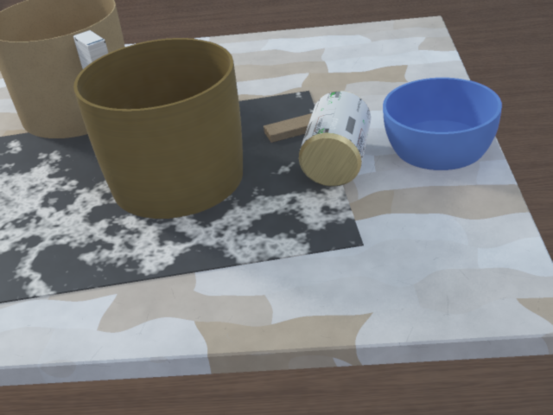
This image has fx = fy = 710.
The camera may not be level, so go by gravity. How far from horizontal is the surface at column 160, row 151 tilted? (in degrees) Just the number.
88
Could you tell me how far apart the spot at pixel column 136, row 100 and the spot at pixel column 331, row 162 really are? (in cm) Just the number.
27.3
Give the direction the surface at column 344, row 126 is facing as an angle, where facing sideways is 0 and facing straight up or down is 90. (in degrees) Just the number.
65
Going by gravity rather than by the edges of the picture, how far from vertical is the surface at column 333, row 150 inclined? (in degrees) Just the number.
0
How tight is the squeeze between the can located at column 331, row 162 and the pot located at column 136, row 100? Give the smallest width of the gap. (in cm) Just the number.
7.2
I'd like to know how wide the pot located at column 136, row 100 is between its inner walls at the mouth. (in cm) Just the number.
17.5
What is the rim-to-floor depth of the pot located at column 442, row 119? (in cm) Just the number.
5.5
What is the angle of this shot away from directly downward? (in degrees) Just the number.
54
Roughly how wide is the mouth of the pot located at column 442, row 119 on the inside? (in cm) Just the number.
13.4
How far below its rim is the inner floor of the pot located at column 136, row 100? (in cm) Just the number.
14.1
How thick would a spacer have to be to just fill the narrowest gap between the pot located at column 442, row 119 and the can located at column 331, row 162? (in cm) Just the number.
1.6
